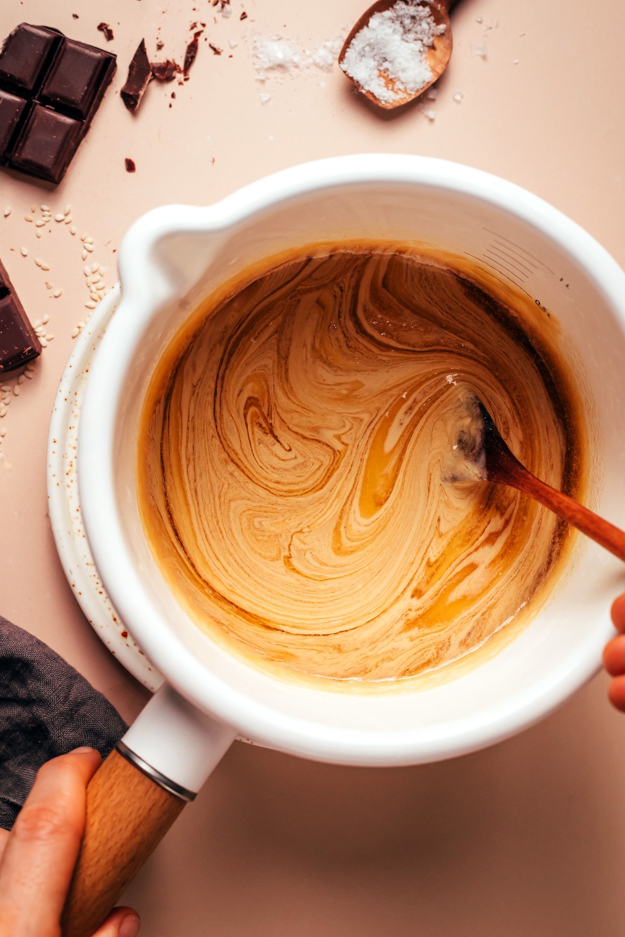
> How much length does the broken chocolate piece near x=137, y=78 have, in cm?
2.7
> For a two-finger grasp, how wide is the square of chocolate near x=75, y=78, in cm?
1.9
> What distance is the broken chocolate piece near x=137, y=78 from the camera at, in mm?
317
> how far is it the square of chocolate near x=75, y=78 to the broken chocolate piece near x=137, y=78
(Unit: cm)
2.2
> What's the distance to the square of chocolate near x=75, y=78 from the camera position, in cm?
31.4
